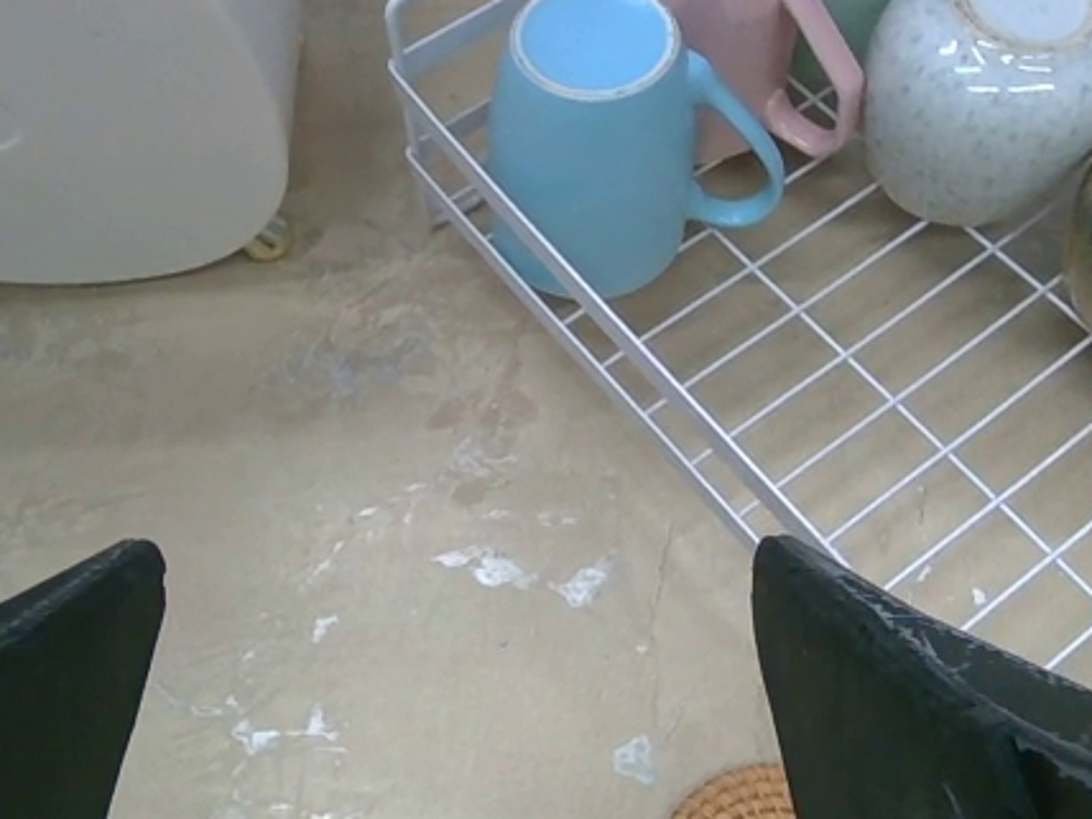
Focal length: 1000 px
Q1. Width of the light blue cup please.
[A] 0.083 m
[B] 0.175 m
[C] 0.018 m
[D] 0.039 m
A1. A

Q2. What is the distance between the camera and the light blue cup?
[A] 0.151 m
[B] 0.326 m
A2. B

